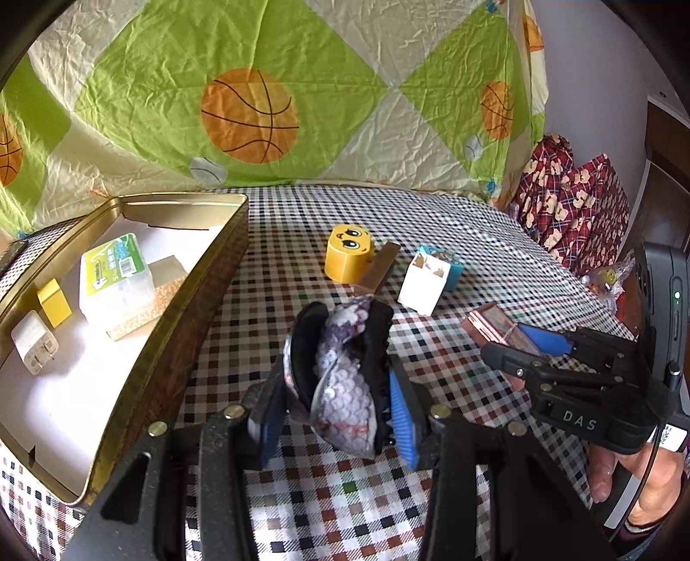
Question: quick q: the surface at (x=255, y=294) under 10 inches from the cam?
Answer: yep

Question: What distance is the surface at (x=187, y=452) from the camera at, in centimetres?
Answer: around 6.3 centimetres

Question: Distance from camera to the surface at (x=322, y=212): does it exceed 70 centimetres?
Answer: nope

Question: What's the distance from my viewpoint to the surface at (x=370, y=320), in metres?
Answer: around 0.111 metres

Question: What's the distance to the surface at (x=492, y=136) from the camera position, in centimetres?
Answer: around 46.3 centimetres

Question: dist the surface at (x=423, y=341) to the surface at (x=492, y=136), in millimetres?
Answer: around 578 millimetres

